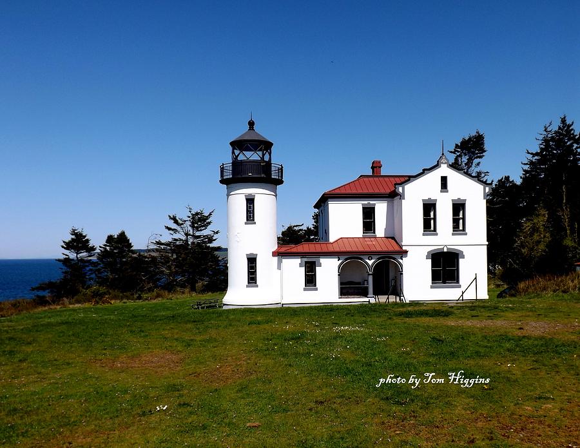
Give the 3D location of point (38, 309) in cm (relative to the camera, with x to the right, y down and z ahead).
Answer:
(-2030, 691, 3225)

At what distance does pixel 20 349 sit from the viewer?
639 inches

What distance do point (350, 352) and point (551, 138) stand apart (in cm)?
4868

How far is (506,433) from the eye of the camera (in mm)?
7621

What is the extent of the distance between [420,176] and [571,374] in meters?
17.5

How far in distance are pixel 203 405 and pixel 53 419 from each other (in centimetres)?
338

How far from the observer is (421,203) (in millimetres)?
26422

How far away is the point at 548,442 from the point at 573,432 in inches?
29.2

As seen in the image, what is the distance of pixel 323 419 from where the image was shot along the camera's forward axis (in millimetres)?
8531

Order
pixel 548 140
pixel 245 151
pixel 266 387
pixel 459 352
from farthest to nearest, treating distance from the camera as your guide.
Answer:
pixel 548 140
pixel 245 151
pixel 459 352
pixel 266 387

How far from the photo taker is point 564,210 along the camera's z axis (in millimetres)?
39938

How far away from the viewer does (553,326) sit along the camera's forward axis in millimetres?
15641

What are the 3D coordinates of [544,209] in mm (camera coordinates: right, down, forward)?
(25580, -1423, 40125)

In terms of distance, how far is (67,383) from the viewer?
11750 mm

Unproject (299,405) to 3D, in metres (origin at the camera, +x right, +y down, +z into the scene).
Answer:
(0.23, 4.24, 9.34)

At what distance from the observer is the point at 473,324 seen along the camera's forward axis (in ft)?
55.4

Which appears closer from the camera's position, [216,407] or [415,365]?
[216,407]

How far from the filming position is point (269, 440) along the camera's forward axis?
7.77 m

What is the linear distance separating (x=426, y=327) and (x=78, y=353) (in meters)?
13.9

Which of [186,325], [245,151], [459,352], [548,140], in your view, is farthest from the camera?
[548,140]

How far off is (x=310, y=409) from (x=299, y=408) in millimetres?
241

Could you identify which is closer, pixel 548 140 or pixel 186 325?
pixel 186 325

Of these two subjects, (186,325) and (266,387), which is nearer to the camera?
(266,387)
